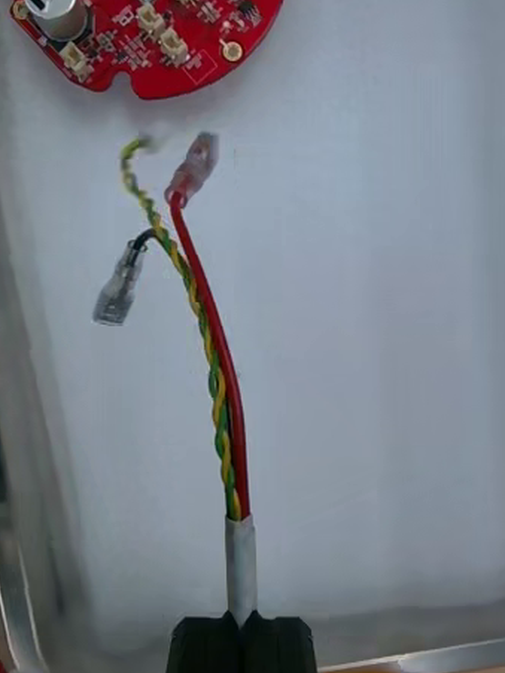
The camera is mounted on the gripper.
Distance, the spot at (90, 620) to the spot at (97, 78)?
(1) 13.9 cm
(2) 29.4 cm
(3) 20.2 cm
3
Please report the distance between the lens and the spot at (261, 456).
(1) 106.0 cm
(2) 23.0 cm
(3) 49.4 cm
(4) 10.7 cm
2
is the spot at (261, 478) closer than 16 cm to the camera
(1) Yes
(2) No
2
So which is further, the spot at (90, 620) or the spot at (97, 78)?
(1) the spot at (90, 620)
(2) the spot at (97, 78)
1
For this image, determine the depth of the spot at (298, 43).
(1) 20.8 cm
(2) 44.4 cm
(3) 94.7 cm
1
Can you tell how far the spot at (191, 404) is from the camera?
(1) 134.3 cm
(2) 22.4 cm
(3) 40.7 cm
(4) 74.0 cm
2
